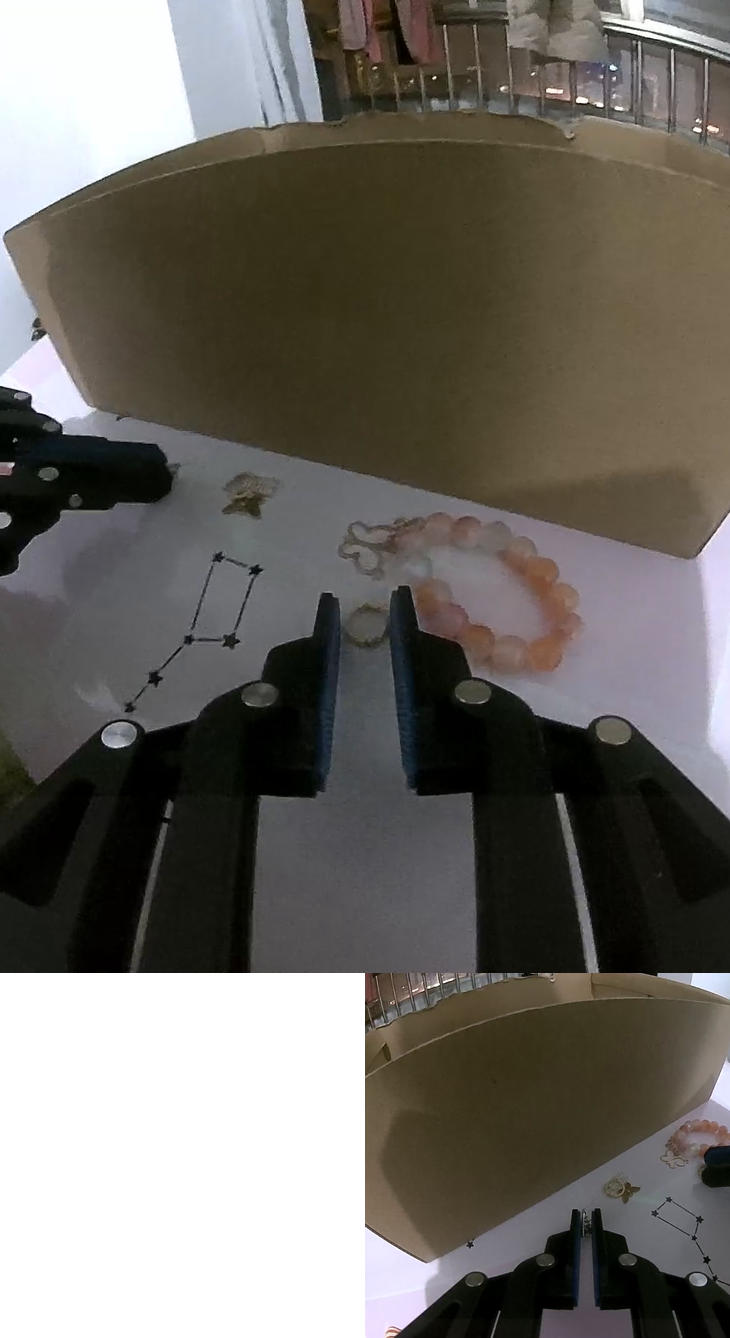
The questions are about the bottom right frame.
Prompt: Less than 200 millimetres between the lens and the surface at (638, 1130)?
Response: yep

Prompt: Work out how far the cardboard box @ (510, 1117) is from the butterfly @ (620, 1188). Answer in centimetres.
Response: Around 9 centimetres.

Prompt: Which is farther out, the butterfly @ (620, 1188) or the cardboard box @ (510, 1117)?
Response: The butterfly, it's more distant.

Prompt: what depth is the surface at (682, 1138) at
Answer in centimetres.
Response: 16 centimetres.

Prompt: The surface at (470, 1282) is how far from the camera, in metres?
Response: That's 0.07 metres.

